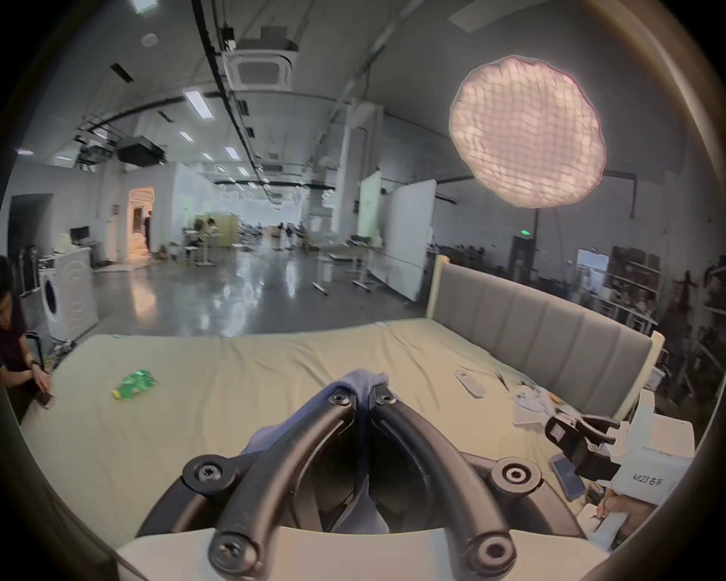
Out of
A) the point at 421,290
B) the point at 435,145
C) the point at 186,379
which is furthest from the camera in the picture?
the point at 435,145

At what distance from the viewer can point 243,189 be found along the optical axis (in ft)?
20.284

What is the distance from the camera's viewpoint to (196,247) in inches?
167.57

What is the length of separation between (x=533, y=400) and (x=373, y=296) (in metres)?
2.844

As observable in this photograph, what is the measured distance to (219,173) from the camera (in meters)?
5.651

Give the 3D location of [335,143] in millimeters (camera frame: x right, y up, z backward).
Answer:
(-896, 4782, -5886)

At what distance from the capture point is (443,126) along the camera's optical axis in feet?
16.787

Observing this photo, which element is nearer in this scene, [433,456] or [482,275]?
[433,456]

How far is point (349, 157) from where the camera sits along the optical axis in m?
5.322

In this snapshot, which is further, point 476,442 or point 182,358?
point 182,358

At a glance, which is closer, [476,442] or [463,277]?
[476,442]

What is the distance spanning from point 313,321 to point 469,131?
7.004 ft

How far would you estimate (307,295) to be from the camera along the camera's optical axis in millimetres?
3033

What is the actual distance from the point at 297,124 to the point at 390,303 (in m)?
6.485

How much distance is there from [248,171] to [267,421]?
8072mm

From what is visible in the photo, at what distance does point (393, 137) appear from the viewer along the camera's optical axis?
5964mm

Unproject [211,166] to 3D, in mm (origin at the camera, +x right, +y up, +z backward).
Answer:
(-5162, 4252, -5305)

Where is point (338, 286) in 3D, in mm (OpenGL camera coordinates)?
(-426, 85, -3701)

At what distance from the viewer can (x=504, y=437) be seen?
0.431 meters

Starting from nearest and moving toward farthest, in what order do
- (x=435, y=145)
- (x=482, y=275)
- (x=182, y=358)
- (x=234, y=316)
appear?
1. (x=182, y=358)
2. (x=482, y=275)
3. (x=234, y=316)
4. (x=435, y=145)

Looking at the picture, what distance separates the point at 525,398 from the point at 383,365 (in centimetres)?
54.4

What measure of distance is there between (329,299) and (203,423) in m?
2.641

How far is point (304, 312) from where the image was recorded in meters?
2.476
